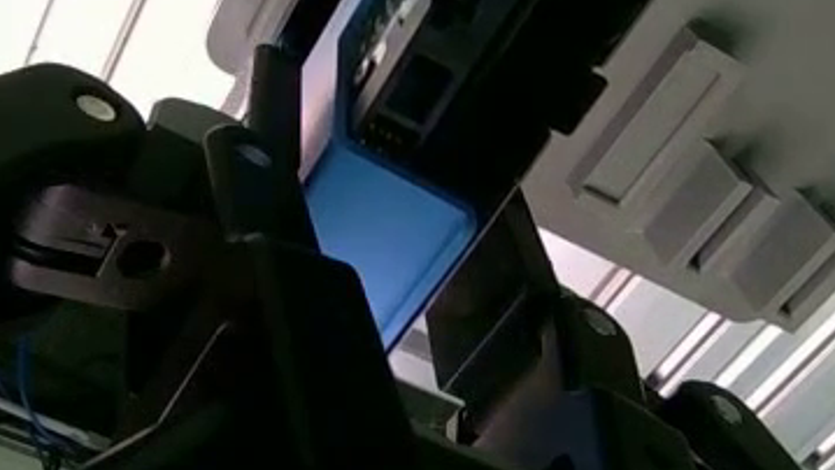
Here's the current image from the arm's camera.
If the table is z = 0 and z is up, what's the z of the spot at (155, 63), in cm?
0.0 centimetres
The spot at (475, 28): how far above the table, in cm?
14.9 centimetres
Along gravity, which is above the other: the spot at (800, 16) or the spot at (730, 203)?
the spot at (730, 203)
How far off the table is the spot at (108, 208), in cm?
17.0 centimetres
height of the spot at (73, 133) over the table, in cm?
16.7 centimetres
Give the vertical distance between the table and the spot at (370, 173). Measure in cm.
15.4 centimetres
